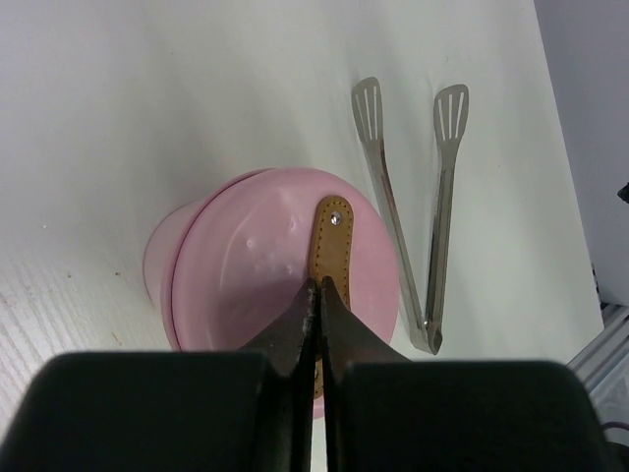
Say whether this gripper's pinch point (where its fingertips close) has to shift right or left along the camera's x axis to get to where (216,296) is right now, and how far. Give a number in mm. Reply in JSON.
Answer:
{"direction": "left", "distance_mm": 35}

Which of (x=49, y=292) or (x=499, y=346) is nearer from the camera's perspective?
(x=49, y=292)

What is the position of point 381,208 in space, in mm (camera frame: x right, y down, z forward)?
(60, -28, 378)

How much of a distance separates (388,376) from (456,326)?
43.1 centimetres

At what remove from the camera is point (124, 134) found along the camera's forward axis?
0.896 ft

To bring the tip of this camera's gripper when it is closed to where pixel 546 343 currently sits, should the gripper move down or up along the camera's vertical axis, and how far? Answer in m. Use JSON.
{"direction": "down", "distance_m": 0.123}

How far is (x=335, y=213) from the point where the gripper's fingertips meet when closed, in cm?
3.1

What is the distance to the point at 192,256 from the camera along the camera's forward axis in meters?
0.135

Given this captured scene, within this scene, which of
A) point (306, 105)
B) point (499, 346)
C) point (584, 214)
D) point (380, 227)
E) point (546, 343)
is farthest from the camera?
point (584, 214)

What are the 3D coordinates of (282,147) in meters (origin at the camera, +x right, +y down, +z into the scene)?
(-0.032, -0.077, 0.329)

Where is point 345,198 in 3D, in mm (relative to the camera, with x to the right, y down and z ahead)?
(11, -17, 164)

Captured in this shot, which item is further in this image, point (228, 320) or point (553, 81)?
point (553, 81)

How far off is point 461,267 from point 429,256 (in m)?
0.050

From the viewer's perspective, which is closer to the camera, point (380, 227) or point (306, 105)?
point (380, 227)

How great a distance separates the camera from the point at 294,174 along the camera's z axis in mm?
154

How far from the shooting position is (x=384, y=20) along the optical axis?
1.241 ft

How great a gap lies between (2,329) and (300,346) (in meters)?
0.257

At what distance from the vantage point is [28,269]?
0.814 ft

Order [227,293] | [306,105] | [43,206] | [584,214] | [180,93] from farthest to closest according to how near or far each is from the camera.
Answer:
[584,214] → [306,105] → [180,93] → [43,206] → [227,293]

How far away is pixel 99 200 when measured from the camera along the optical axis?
0.266m

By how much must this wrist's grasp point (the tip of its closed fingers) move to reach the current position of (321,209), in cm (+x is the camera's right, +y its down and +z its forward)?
(0.2, -3.0, 0.5)

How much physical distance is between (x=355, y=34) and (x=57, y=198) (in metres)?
0.287

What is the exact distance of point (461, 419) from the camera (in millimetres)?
30

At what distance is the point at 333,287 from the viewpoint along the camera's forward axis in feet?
0.423

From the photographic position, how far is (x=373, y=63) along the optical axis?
1.222ft

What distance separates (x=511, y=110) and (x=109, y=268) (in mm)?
468

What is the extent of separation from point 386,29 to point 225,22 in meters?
0.164
